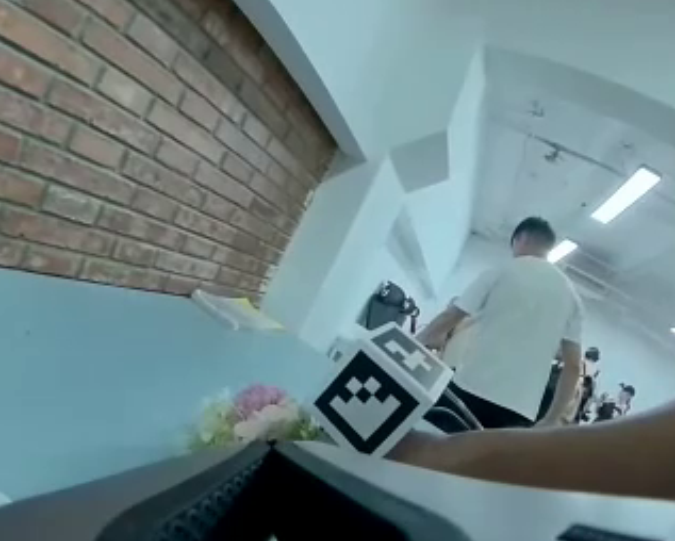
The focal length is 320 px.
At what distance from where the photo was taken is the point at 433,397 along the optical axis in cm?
18.7

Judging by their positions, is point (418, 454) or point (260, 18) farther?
point (260, 18)

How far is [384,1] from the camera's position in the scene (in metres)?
0.83

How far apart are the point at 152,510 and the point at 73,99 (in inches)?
24.80

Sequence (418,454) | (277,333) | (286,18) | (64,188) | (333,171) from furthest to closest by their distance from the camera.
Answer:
(333,171)
(277,333)
(286,18)
(64,188)
(418,454)

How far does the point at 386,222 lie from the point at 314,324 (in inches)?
21.74

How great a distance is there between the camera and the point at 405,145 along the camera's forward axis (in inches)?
44.68

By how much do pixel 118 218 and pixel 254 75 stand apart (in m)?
0.49

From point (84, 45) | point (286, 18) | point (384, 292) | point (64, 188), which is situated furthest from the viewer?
point (384, 292)

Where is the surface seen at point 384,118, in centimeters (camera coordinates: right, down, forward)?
(18.2, -54.8, 113.1)

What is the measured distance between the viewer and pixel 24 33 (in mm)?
277

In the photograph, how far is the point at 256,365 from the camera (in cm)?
65.1

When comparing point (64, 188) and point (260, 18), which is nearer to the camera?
point (64, 188)

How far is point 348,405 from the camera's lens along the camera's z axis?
200 millimetres

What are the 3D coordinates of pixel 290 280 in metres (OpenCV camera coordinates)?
(-0.169, 0.035, 1.165)

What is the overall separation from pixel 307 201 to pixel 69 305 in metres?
0.90

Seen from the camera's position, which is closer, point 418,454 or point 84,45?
point 418,454

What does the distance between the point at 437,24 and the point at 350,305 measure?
4.131 ft

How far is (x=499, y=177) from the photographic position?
398.0 cm

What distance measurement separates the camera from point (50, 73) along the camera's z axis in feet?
1.12

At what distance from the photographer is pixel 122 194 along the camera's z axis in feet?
1.82

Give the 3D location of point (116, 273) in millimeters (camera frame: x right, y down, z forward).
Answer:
(-489, 4, 607)

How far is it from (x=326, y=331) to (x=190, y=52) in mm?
1111
